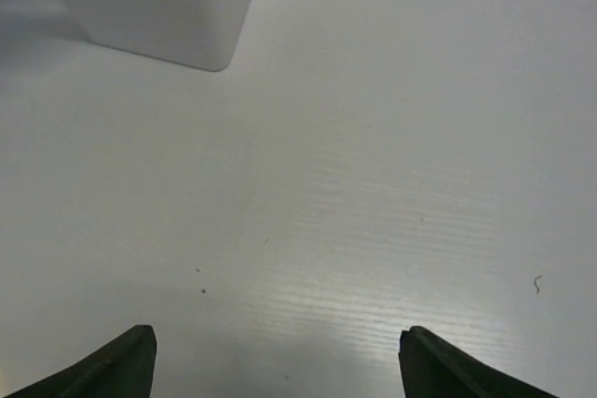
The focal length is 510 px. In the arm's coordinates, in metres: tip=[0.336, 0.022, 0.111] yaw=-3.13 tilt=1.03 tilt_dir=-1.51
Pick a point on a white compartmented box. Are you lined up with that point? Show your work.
White compartmented box: at (138, 18)
Where the gripper would land if lowered straight down: (297, 344)
Gap right in the picture ≈ -0.079 m
Gap up in the picture ≈ 0.168 m
Picture right, in the arm's axes = (cos(yaw), sin(yaw)) = (cos(-3.13), sin(-3.13)) = (-1.000, -0.012)
Picture up, in the arm's axes = (-sin(yaw), cos(yaw)) = (0.012, -1.000)
Move = gap right × picture right + gap up × picture up = -0.079 × (-1.000, -0.012) + 0.168 × (0.012, -1.000) = (0.081, -0.167) m
Target = tip + move = (0.336, 0.022) + (0.081, -0.167) = (0.417, -0.145) m
Distance to move = √(0.081² + (-0.167)²) = 0.186 m
Lined up (within 0.02 m)? 0.186 ≥ 0.02, so no
